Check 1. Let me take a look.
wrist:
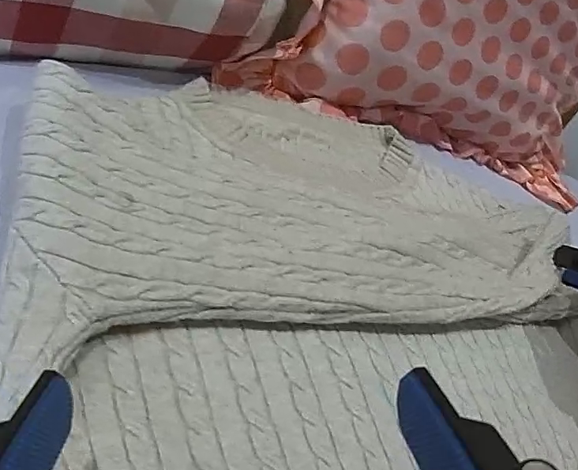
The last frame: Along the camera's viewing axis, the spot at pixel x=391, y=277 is 27.8 centimeters out.
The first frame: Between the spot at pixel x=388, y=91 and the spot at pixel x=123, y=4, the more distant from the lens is the spot at pixel x=388, y=91.
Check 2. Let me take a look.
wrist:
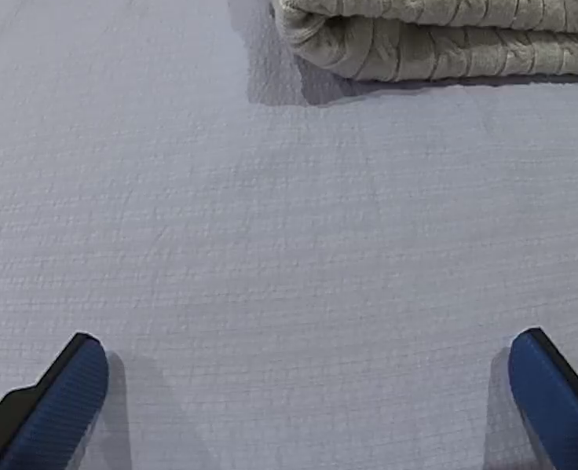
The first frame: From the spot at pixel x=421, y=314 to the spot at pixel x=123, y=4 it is 26.9 centimeters.
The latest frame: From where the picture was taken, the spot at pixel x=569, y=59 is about 16.3 centimeters away.
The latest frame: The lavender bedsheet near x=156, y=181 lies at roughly 14.9 centimeters from the camera.
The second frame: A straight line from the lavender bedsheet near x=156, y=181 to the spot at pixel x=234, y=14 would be 9.3 centimeters long.
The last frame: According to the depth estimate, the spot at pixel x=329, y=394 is 11.3 centimeters from the camera.
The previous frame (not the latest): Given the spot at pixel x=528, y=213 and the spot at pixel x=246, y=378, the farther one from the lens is the spot at pixel x=528, y=213.
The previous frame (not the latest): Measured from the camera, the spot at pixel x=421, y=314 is 27.4 centimeters away.
